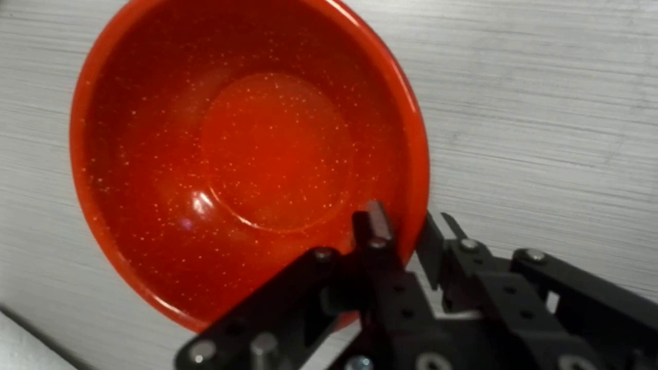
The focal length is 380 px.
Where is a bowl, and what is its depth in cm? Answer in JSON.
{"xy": [278, 149], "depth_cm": 20.4}
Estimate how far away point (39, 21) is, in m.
0.240
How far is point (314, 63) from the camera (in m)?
0.177
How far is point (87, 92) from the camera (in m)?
0.157
